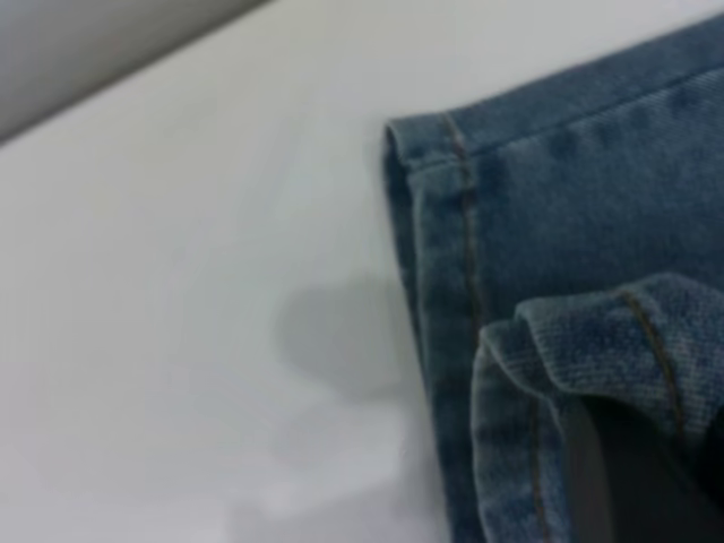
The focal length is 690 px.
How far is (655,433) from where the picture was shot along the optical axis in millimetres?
108

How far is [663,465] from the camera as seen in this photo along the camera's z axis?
0.099m

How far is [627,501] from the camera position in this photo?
0.295 ft

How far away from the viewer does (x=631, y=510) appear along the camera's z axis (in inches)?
3.46
